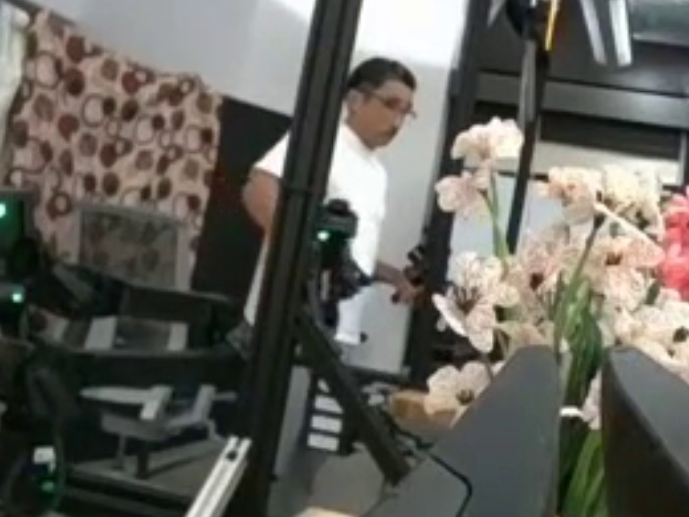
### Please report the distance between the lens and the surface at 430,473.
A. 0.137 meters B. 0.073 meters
B.

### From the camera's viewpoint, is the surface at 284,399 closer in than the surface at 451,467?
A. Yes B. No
B.

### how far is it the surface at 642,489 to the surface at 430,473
0.024 meters

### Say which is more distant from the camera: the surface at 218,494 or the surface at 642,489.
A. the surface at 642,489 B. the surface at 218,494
B.

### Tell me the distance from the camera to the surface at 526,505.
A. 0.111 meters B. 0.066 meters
B.

